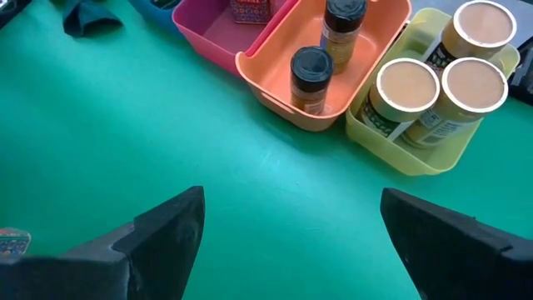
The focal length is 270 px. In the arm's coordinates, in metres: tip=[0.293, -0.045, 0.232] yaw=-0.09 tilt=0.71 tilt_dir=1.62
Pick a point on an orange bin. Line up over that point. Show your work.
Orange bin: at (347, 77)
Spot straight below the gripper: (300, 230)
Error right in the picture: about 0.072 m
Error up in the picture: about 0.206 m
Picture right, in the arm's axes = (cos(yaw), sin(yaw)) = (cos(-0.09), sin(-0.09)) = (0.996, -0.090)
Picture up, in the arm's axes = (-sin(yaw), cos(yaw)) = (0.090, 0.996)
Move = error right * picture right + error up * picture up = 0.072 * (0.996, -0.090) + 0.206 * (0.090, 0.996) = (0.090, 0.199) m
Target = tip + move = (0.293, -0.045) + (0.090, 0.199) = (0.383, 0.154) m
Length of the move = sqrt(0.090^2 + 0.199^2) = 0.218 m
Lined up before moving (within 0.02 m)? 0.218 >= 0.02, so no
